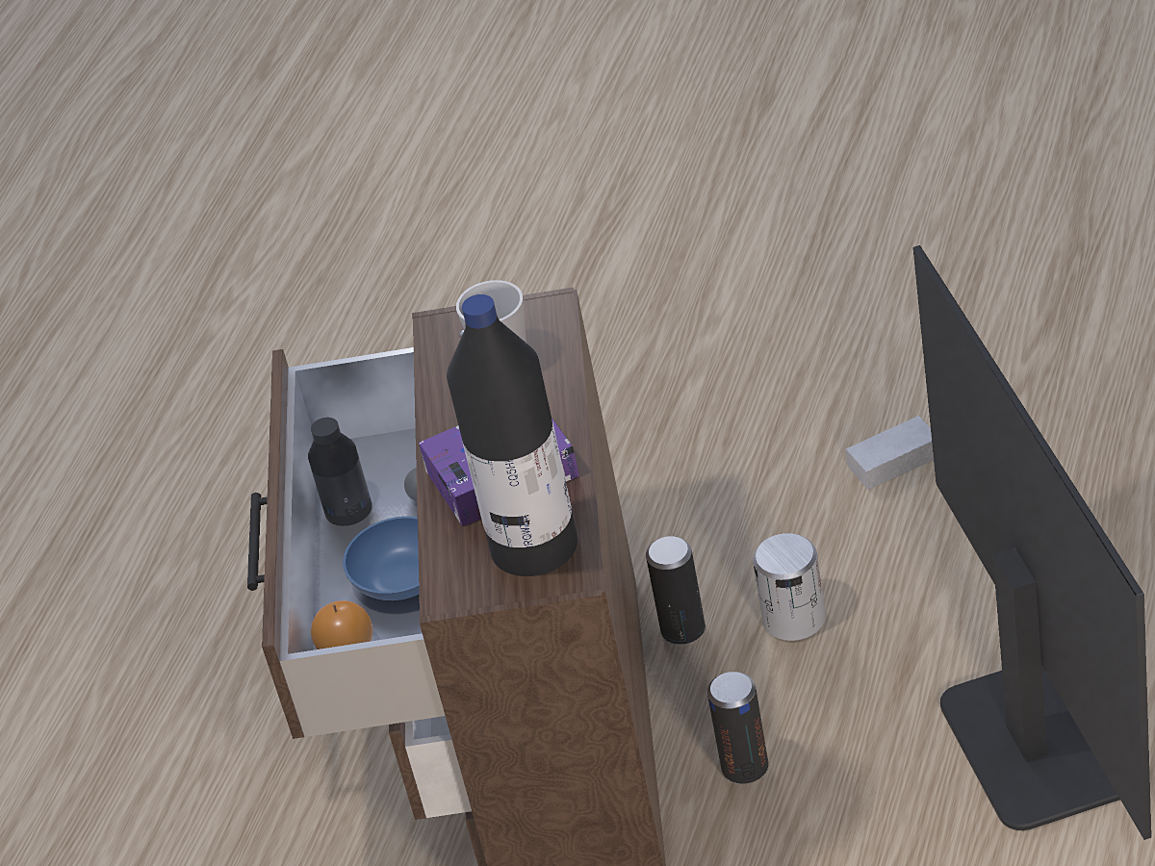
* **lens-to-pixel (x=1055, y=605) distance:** 282 centimeters
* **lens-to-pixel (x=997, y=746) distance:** 306 centimeters
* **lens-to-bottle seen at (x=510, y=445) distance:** 262 centimeters
